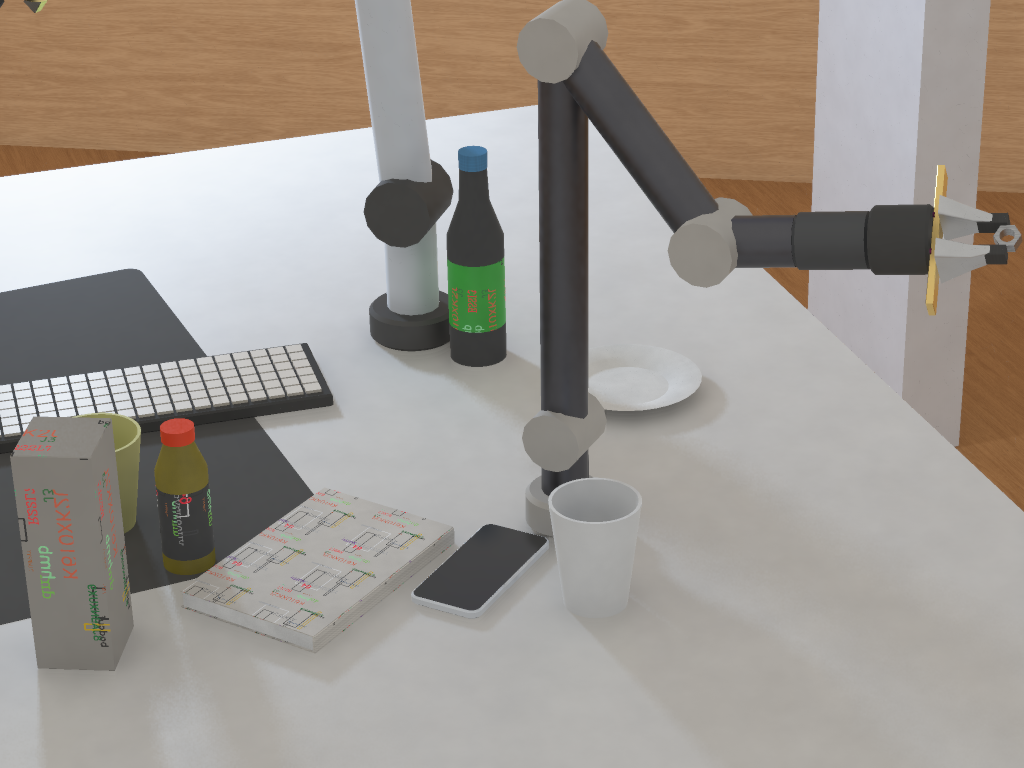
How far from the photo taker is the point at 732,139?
5282 mm

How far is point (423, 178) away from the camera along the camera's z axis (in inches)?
98.26

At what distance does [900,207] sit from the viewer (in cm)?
192.7

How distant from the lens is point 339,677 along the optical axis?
2002mm

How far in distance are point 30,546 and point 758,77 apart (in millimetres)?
3465

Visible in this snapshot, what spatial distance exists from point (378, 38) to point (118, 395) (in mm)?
449

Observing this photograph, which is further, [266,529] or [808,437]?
[808,437]

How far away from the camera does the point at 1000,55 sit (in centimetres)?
509.1

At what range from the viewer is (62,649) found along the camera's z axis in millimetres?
2011

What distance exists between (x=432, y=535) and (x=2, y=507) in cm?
42.3

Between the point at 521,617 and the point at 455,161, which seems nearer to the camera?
the point at 521,617

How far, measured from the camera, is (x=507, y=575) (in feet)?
6.98

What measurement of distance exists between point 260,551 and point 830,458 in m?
0.57

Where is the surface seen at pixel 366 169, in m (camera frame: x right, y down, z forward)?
(-0.184, -0.272, 3.032)

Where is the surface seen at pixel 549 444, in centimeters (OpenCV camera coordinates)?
(3.4, 5.5, 216.1)

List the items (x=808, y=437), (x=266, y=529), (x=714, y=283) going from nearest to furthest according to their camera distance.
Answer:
1. (x=714, y=283)
2. (x=266, y=529)
3. (x=808, y=437)

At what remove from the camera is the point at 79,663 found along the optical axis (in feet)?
6.62

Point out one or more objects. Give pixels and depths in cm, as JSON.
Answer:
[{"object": "plate", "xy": [640, 376], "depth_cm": 248.4}, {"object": "phone", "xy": [480, 571], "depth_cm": 213.4}]
